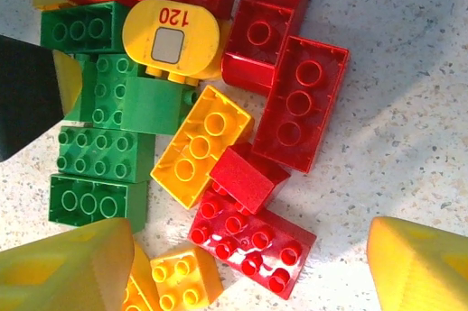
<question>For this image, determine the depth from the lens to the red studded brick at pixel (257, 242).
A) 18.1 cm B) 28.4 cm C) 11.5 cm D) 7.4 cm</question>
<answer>A</answer>
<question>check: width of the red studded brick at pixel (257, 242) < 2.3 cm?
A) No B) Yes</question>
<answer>A</answer>
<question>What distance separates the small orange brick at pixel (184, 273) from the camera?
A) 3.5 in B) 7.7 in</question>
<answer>B</answer>
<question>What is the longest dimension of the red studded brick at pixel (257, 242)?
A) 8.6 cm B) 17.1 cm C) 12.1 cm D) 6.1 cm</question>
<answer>D</answer>
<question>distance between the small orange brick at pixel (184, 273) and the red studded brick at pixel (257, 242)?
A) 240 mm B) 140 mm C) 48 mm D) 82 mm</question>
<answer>C</answer>
